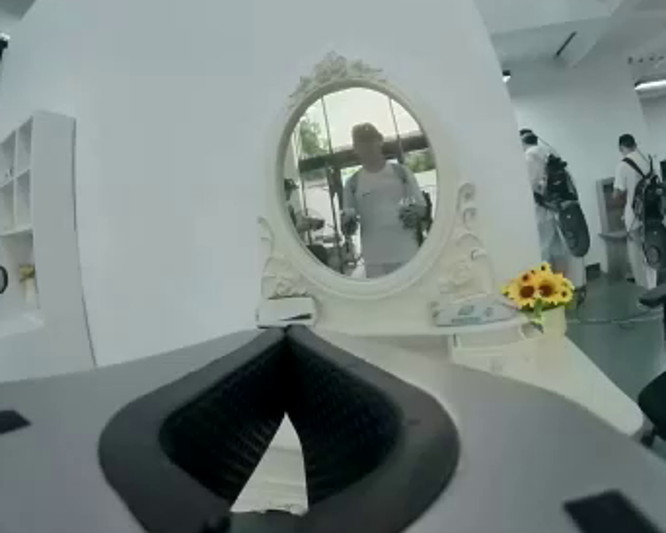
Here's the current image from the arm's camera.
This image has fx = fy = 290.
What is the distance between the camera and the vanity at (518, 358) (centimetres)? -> Estimated at 57.5 centimetres.
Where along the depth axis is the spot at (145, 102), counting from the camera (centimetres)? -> I'd estimate 96.7 centimetres.
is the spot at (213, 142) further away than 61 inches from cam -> No
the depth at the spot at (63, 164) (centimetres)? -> Its depth is about 114.4 centimetres.
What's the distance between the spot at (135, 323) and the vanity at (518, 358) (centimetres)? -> roughly 138.4 centimetres
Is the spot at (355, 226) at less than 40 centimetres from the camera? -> No
